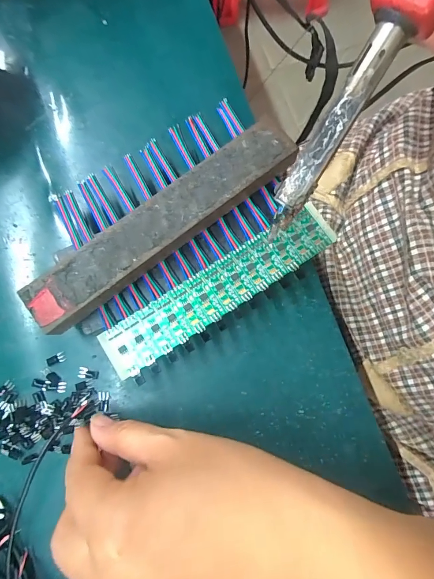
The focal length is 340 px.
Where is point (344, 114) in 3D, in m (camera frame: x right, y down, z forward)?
(0.059, -0.080, 0.156)

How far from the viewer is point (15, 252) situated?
23.9cm

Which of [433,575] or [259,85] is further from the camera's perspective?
[259,85]

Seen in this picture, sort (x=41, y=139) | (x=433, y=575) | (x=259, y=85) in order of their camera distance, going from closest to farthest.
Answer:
(x=433, y=575), (x=41, y=139), (x=259, y=85)

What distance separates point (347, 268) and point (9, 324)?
0.284 metres

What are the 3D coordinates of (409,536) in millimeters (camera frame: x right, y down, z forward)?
(84, 107, 148)

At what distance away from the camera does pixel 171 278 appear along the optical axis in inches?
8.69

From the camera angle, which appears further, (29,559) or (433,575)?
(29,559)

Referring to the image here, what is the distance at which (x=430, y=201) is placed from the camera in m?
0.256

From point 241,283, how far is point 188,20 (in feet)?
0.756

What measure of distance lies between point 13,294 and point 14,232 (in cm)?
4.5

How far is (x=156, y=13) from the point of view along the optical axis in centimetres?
28.1

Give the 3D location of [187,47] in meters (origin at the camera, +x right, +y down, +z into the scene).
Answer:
(-0.024, -0.199, 0.279)

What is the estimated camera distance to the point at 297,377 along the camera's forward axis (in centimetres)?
22.6

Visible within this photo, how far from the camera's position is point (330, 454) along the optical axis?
0.711 ft

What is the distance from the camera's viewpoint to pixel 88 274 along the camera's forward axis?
200mm

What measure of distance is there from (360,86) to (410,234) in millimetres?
136

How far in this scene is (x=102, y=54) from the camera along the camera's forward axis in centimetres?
27.0

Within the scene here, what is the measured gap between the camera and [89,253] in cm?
20.3

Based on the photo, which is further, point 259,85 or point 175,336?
point 259,85

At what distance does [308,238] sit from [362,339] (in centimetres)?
12.9

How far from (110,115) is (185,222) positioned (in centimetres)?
12.4

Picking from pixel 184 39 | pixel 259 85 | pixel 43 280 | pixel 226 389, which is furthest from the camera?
pixel 259 85
